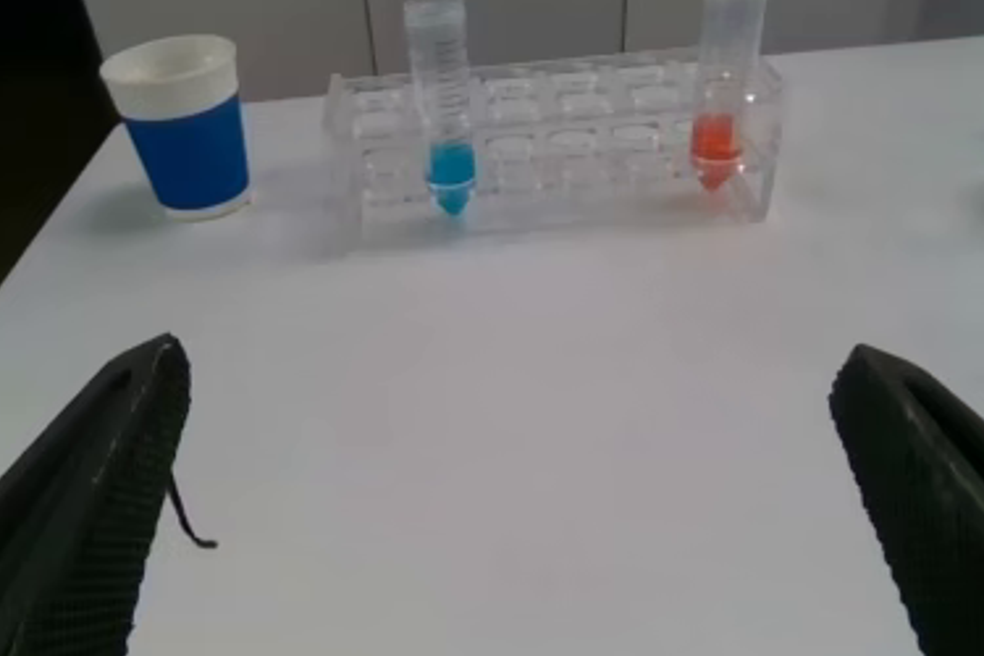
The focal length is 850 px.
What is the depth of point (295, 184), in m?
0.548
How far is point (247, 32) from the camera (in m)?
1.266
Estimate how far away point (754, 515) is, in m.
0.311
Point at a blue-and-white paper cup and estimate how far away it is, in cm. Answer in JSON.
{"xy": [164, 74], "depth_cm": 50.9}
